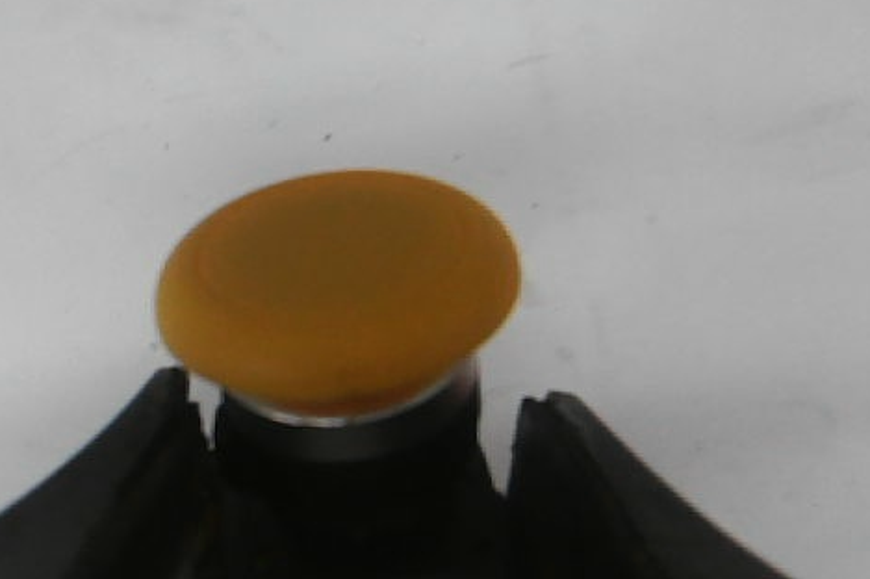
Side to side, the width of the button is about 4.2 centimeters.
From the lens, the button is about 10.1 centimeters away.
